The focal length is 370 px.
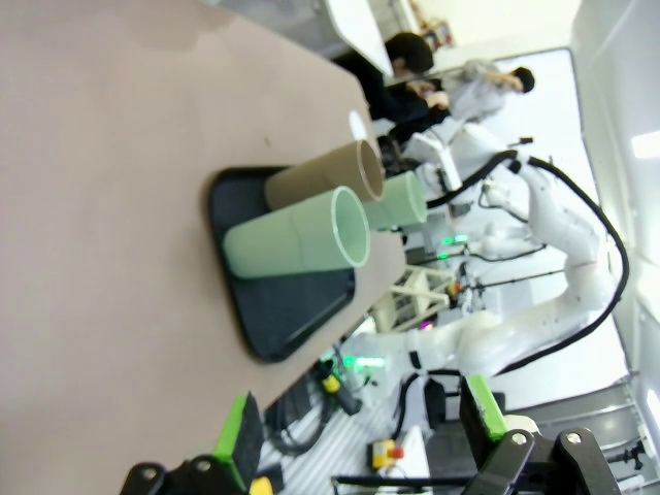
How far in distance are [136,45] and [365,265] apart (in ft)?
2.03

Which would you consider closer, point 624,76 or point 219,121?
point 219,121

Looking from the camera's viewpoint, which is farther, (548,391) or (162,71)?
(548,391)

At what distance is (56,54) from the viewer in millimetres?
256

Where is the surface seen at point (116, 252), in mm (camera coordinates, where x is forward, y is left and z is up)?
(313, 203, 2)

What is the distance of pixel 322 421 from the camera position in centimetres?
82.0

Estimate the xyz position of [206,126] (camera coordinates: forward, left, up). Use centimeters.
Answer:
(45.0, 16.2, 16.5)

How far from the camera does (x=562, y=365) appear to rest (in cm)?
273.1

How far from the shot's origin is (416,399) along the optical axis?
7.276 ft

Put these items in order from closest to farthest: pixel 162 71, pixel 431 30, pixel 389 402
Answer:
pixel 162 71
pixel 389 402
pixel 431 30

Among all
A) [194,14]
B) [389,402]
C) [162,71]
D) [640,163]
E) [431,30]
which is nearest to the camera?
[162,71]

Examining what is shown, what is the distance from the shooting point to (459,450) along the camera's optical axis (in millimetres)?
3394

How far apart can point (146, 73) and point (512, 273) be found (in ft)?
9.08

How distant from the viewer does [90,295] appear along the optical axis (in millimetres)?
281

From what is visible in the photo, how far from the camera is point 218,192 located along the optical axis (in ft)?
1.48

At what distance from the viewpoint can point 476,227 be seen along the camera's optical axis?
9.052ft

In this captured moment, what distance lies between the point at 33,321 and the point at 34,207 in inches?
3.67

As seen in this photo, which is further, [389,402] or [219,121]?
[389,402]

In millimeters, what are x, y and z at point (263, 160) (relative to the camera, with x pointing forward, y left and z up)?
(552, 104, 142)

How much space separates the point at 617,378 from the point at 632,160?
1883 millimetres

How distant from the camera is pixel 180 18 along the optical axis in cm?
41.9

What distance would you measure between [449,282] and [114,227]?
2.09 m

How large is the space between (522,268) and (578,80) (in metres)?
1.84
